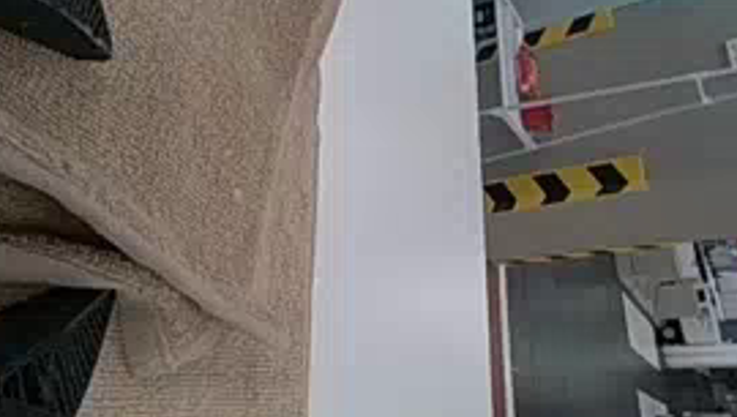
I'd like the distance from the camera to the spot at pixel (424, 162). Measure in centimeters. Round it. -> 45 cm.
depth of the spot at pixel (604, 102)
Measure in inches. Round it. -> 83 in.
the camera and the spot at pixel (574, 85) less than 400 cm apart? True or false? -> True.
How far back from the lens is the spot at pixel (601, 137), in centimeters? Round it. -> 206 cm.
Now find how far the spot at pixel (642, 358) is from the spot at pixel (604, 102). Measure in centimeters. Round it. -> 541 cm.
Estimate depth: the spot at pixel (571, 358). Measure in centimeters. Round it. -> 405 cm.
